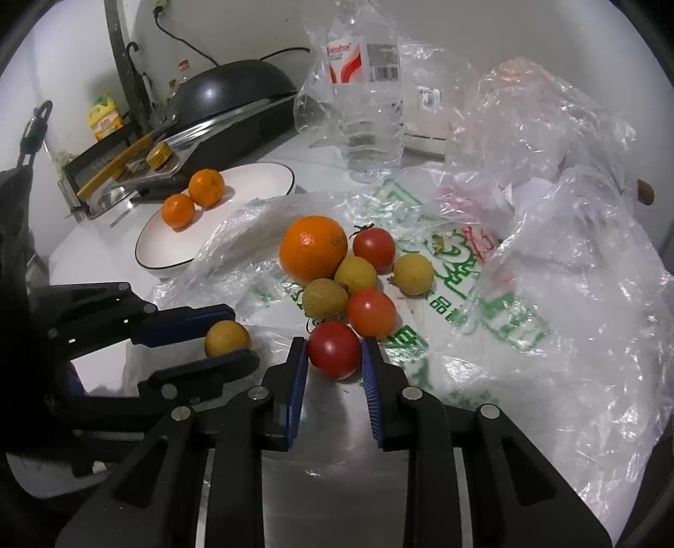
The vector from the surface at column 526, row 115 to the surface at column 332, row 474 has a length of 23.6 centimetres.
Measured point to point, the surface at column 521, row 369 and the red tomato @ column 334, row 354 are 9.9 centimetres apart.
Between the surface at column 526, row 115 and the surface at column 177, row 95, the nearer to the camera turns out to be the surface at column 526, row 115.
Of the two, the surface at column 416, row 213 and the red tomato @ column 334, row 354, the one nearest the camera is the red tomato @ column 334, row 354.
